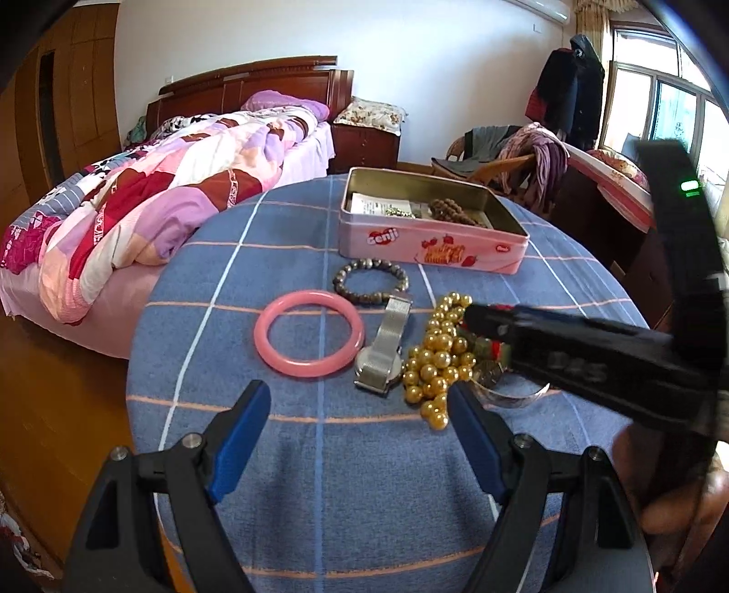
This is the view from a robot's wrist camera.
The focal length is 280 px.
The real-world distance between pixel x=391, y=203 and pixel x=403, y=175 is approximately 4 centimeters.
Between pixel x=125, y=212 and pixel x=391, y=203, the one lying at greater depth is pixel x=125, y=212.
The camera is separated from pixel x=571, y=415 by 15 centimeters.
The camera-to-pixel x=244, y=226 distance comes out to 28 centimeters.
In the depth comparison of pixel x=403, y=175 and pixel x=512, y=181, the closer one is pixel x=403, y=175.
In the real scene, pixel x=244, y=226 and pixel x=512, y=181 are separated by 124 centimeters, point to point.
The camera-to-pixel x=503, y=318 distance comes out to 13 centimeters.
